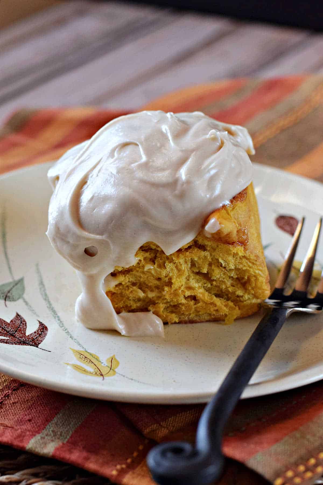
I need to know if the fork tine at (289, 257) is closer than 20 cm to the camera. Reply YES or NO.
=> NO
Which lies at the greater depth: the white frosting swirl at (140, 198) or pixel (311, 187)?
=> Pixel (311, 187)
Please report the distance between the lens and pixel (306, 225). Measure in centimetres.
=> Roughly 37.3 cm
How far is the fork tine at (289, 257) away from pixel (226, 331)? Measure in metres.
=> Roughly 0.046 m
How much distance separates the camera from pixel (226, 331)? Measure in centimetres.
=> Roughly 31.5 cm
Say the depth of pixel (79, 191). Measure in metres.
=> Roughly 0.308 m
